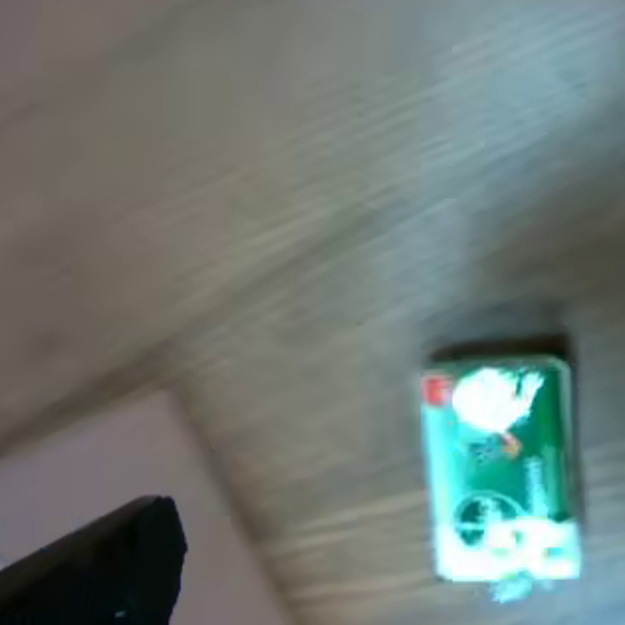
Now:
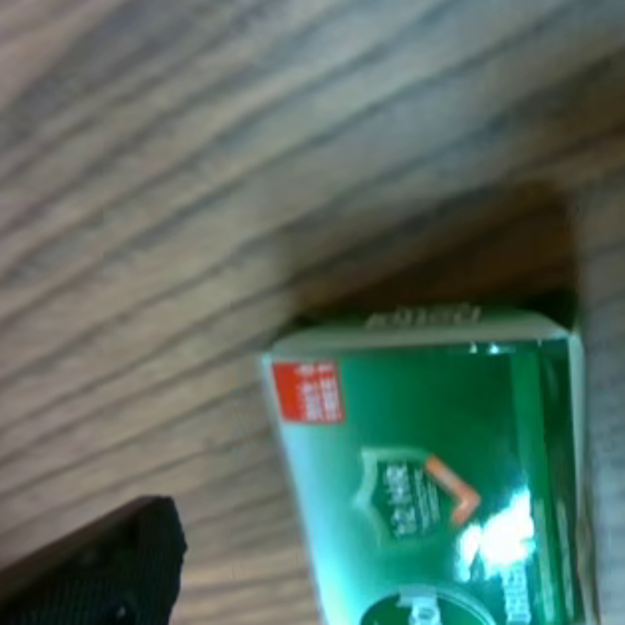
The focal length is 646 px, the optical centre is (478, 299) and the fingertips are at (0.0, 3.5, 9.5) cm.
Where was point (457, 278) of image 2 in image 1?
[509, 341]
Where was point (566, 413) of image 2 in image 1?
[561, 402]
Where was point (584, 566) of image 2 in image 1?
[573, 486]
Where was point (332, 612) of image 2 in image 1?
[439, 508]
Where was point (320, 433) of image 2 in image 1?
[444, 411]
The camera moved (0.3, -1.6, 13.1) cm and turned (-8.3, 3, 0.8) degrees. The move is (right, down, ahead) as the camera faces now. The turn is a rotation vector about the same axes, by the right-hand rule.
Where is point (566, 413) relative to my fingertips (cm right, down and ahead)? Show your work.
In image 1: (561, 402)
Lens distortion: small
With the camera's turn undone = (561, 402) rotated by (8.3, -3, -0.8) degrees = (527, 306)
Parallax in y = 306 - 413 = -107 px
Pixels from centre = 306 - 299 = 7 px
Depth = (focal length · move down - pixels from centre · move ahead) / parallax = (646 · (-1.6) - 7 · 13.1) / (-107) = (-1033.6 - 91.7) / (-107) = -1125.3 / (-107) = 10.5 cm
Right of the camera = (x - centre x) · depth / focal length = (566 - 478) · 10.5 / 646 = 1.4 cm
Down from the camera = (y - centre y) · depth / focal length = (413 - 299) · 10.5 / 646 = 1.9 cm
Offset = (right, down, depth) - fingertips = (1.4, 1.9, 10.5) - (0.0, 3.5, 9.5) = (1.4, -1.6, 1.0) cm
Between the fingers? no
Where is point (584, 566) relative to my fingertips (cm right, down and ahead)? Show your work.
In image 1: (573, 486)
Lens distortion: small
With the camera's turn undone = (573, 486) rotated by (8.3, -3, -0.8) degrees = (538, 386)
Parallax in y = 386 - 566 = -180 px
Pixels from centre = 386 - 299 = 87 px
Depth = (focal length · move down - pixels from centre · move ahead) / parallax = (646 · (-1.6) - 87 · 13.1) / (-180) = (-1033.6 - 1139.7) / (-180) = -2173.3 / (-180) = 12.1 cm
Right of the camera = (x - centre x) · depth / focal length = (584 - 478) · 12.1 / 646 = 2.0 cm
Down from the camera = (y - centre y) · depth / focal length = (566 - 299) · 12.1 / 646 = 5.0 cm
Offset = (right, down, depth) - fingertips = (2.0, 5.0, 12.1) - (0.0, 3.5, 9.5) = (2.0, 1.5, 2.6) cm
Between the fingers? no
